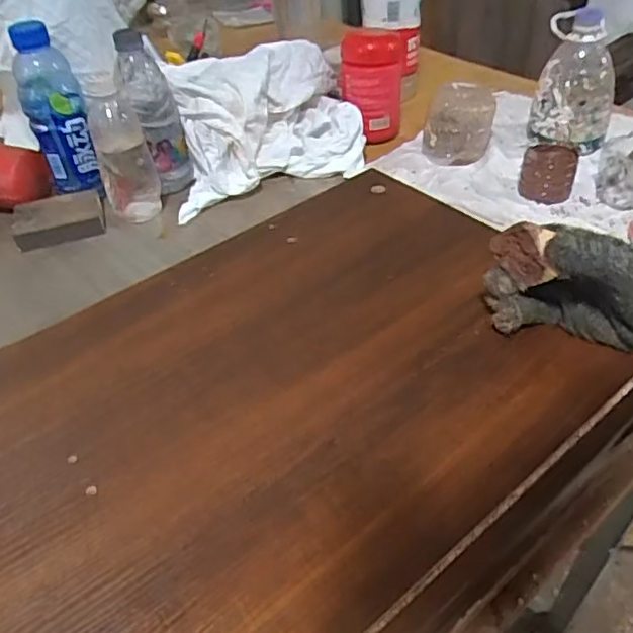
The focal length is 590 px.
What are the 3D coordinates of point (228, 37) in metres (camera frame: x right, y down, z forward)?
(-0.223, -0.701, 1.487)

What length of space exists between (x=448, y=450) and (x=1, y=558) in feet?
0.929

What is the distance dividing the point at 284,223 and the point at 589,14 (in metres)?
0.500

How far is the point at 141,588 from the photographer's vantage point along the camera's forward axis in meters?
0.335

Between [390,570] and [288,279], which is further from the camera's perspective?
[288,279]

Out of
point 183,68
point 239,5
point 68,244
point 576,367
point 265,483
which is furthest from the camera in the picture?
point 239,5

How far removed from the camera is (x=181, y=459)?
0.399 metres

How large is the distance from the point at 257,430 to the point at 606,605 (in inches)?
41.64

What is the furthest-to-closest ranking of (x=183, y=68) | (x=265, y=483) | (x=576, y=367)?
1. (x=183, y=68)
2. (x=576, y=367)
3. (x=265, y=483)

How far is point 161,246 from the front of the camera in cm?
68.9

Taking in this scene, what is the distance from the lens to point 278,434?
406 mm

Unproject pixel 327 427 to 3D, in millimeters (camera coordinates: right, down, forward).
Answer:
(7, 76, 407)

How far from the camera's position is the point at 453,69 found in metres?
1.064

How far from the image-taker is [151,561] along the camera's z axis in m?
0.347

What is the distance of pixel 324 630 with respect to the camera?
1.030 feet

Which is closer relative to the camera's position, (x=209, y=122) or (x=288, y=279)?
(x=288, y=279)

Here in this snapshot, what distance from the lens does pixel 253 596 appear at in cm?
32.8

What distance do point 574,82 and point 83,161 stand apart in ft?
2.063

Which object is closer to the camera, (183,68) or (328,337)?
(328,337)

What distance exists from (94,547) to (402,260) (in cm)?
34.2

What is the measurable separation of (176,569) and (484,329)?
27.9 cm

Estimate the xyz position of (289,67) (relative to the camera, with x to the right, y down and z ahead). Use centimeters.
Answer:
(-3.6, -33.2, 78.7)

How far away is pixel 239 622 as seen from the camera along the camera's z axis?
318mm
